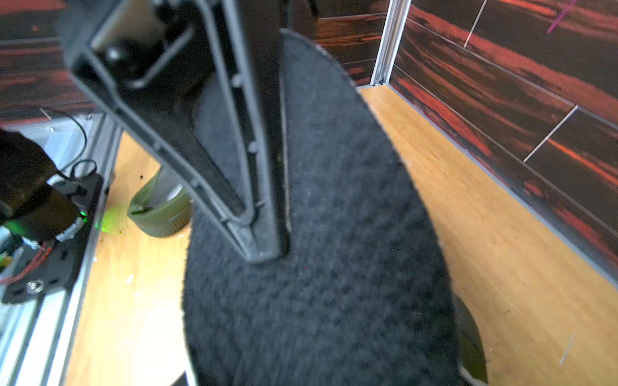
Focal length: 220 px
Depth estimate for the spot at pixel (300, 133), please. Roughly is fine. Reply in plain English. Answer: Estimated at 6 centimetres.
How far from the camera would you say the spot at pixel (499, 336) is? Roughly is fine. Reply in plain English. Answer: That's 27 centimetres.
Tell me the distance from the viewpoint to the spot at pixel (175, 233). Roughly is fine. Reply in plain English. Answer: Maybe 35 centimetres.
